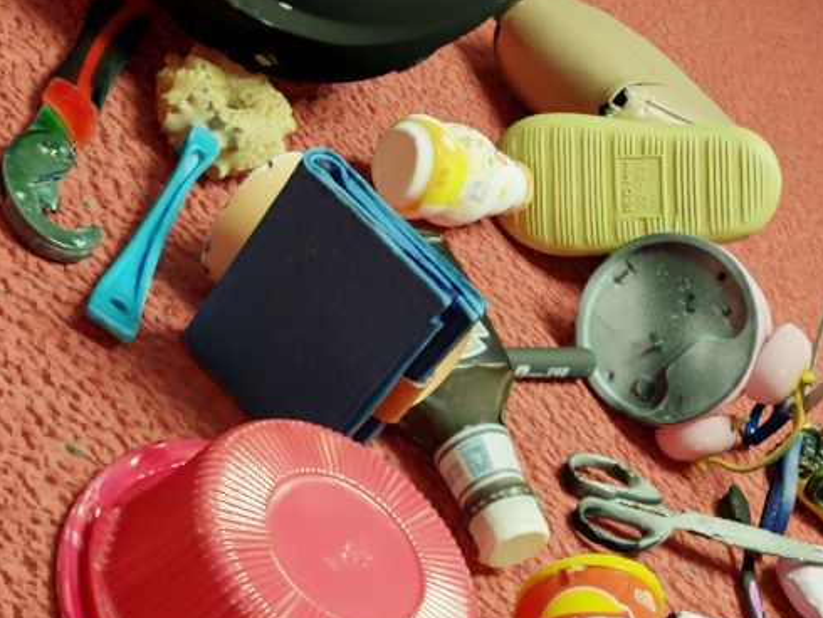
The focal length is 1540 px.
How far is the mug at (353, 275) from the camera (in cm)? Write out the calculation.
Edge pixels: (228, 207), (425, 397)
Actual size across the line of sight ≈ 13.4 cm
Size in pixels = √((425 - 228)² + (397 - 207)²) = 274 px
Distance = focal length · actual size / size in pixels = 1540 · 13.4 / 274 = 75.3 cm
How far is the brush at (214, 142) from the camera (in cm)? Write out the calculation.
Edge pixels: (259, 73), (93, 323)
Actual size across the line of sight ≈ 15.4 cm
Size in pixels = √((259 - 93)² + (323 - 73)²) = 300 px
Distance = focal length · actual size / size in pixels = 1540 · 15.4 / 300 = 79.1 cm
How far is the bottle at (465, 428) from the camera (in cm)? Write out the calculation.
Edge pixels: (439, 382), (540, 552)
Actual size across the line of sight ≈ 10.2 cm
Size in pixels = √((540 - 439)² + (552 - 382)²) = 198 px
Distance = focal length · actual size / size in pixels = 1540 · 10.2 / 198 = 79.3 cm
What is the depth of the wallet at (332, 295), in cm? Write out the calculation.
Edge pixels: (263, 205), (442, 378)
Actual size across the line of sight ≈ 11.3 cm
Size in pixels = √((442 - 263)² + (378 - 205)²) = 249 px
Distance = focal length · actual size / size in pixels = 1540 · 11.3 / 249 = 69.9 cm
